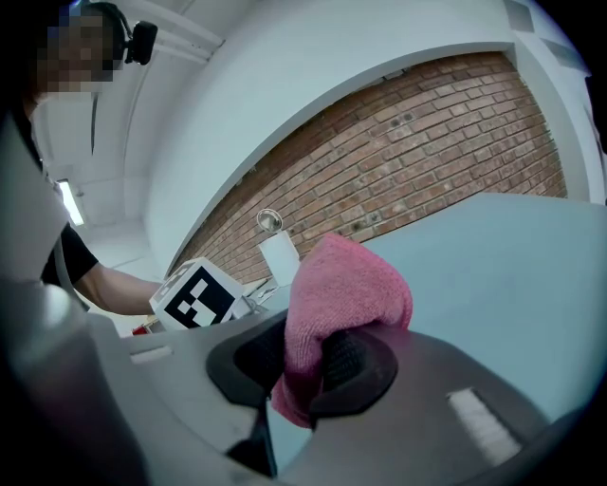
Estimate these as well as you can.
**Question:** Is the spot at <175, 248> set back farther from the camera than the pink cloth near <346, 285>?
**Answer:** Yes.

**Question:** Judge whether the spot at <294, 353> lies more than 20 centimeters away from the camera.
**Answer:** No.

